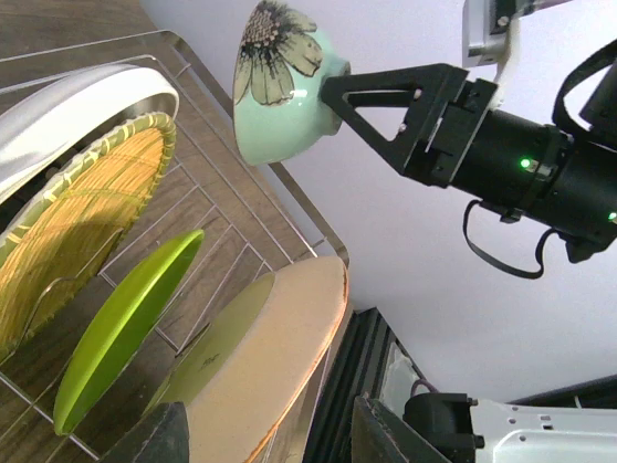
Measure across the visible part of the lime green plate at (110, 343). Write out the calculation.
Real span ≈ 12.0 cm
Edge pixels: (54, 423), (184, 234)
Span in the image = √((184 - 54)² + (423 - 234)²) = 229 px
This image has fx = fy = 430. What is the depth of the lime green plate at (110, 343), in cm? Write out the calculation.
Distance from the camera = focal length × real span / span in the image = 430 × 12.0 / 229 = 22.5 cm
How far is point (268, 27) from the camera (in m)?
0.280
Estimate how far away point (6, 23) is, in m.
0.419
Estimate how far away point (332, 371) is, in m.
0.603
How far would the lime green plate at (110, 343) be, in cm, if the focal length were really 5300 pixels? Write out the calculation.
Distance from the camera = focal length × real span / span in the image = 5300 × 12.0 / 229 = 277.7 cm
